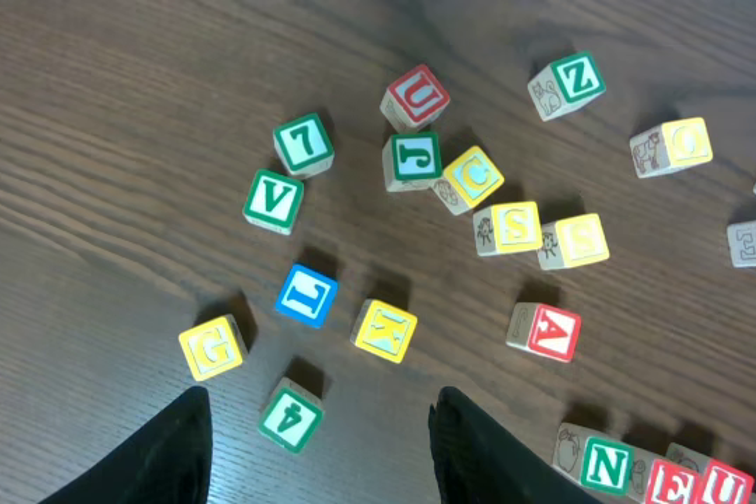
**Question:** Quick check: fingertips to the yellow cube at pixel (x=213, y=347), along the approach axis, how far?
**Answer:** approximately 144 millimeters

**Question:** Relative to my fingertips, how far to the side is the yellow cube at pixel (x=213, y=347)?
**Answer:** 61 millimeters left

**Question:** left or right of the gripper, the red-faced cube at pixel (x=543, y=329)?
**Answer:** right

**Question:** how far forward must the claw go to be level with the red-faced cube at pixel (x=543, y=329)
**Answer:** approximately 158 millimeters

